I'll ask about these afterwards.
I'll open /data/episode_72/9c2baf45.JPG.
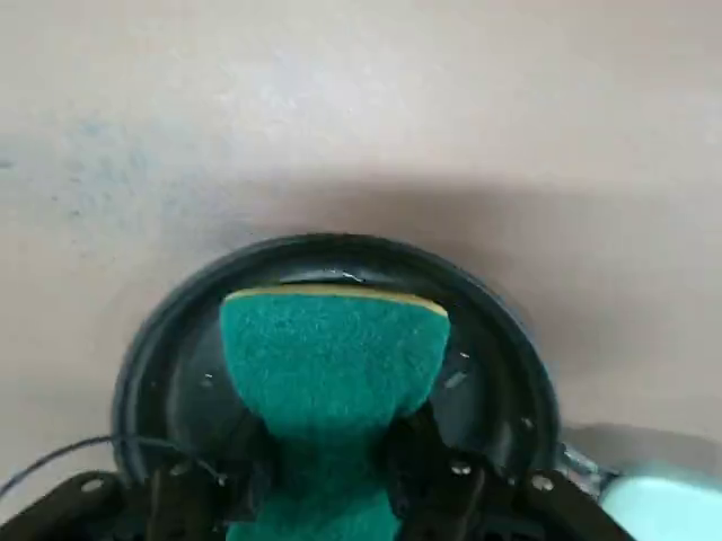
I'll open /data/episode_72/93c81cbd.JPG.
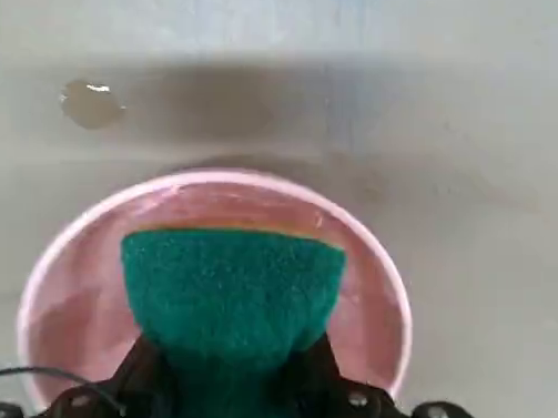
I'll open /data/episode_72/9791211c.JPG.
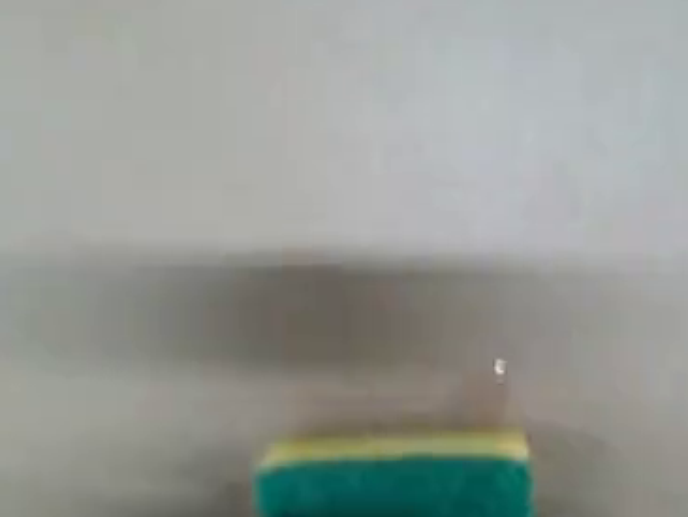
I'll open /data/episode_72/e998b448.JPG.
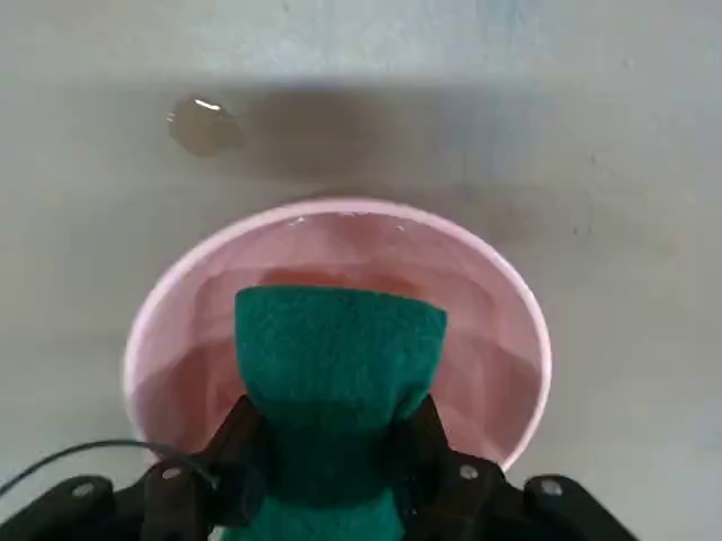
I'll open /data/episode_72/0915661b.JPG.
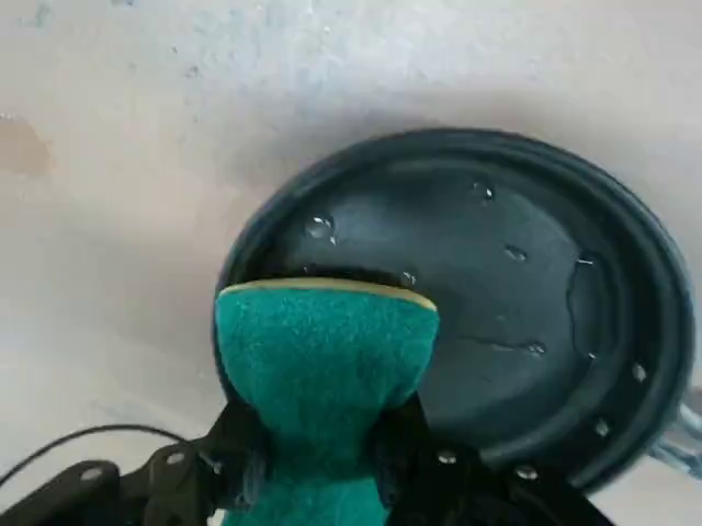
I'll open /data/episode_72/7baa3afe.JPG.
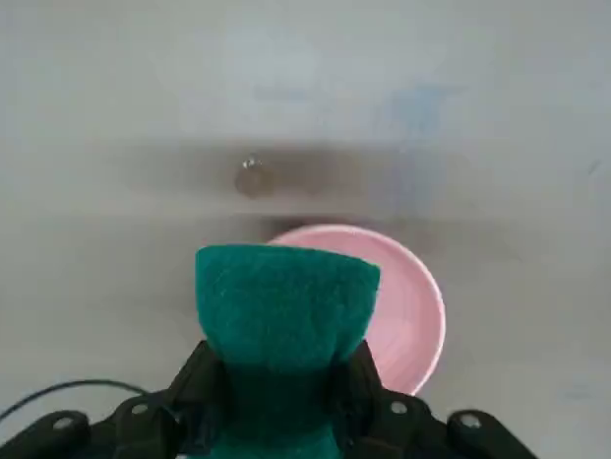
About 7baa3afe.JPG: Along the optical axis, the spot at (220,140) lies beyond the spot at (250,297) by 12 cm.
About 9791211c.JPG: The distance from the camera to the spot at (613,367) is 19 cm.
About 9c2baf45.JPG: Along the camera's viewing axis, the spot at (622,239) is 16 cm out.
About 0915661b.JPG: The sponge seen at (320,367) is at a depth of 12 cm.
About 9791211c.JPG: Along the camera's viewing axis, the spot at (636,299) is 18 cm out.
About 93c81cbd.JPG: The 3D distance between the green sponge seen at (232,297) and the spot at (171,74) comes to 9 cm.
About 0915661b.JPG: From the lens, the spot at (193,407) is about 21 cm away.
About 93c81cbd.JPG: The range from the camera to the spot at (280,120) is 17 cm.
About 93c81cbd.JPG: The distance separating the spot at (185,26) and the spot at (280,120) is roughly 5 cm.
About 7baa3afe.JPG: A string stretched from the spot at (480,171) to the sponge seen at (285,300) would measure 18 cm.
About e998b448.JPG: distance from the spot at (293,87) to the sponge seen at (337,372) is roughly 10 cm
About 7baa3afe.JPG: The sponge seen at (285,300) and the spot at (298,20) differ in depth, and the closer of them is the sponge seen at (285,300).
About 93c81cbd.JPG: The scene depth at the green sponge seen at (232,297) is 12 cm.
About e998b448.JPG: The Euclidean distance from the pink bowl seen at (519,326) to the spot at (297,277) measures 8 cm.
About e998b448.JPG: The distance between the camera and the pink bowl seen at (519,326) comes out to 14 cm.
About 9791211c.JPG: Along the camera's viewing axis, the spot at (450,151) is 19 cm out.
